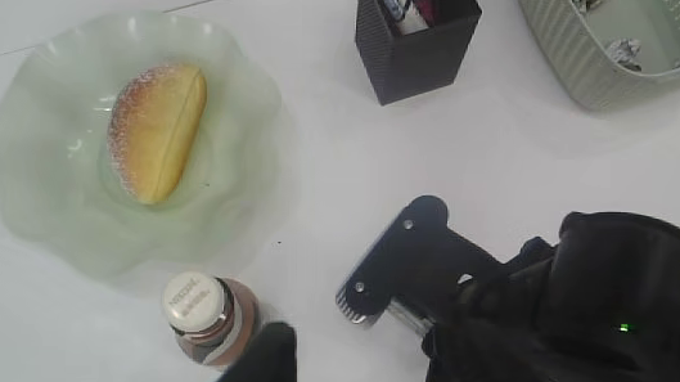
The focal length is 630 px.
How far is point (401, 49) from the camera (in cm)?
47.6
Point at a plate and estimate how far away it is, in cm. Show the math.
Pixel: (62, 198)
Endpoints: (115, 15), (155, 258)
Size in pixels = sqrt((155 - 115)^2 + (258 - 15)^2) = 246 px
True size ≈ 20.2 cm
Depth = focal length * true size / size in pixels = 630 * 20.2 / 246 = 51.7 cm
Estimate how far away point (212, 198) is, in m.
0.52
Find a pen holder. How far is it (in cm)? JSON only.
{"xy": [408, 66], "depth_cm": 50.5}
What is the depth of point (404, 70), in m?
0.51
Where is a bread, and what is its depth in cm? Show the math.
Pixel: (160, 108)
Endpoints: (130, 193), (173, 64)
Size in pixels = sqrt((173 - 130)^2 + (193 - 64)^2) = 136 px
True size ≈ 10.7 cm
Depth = focal length * true size / size in pixels = 630 * 10.7 / 136 = 49.6 cm
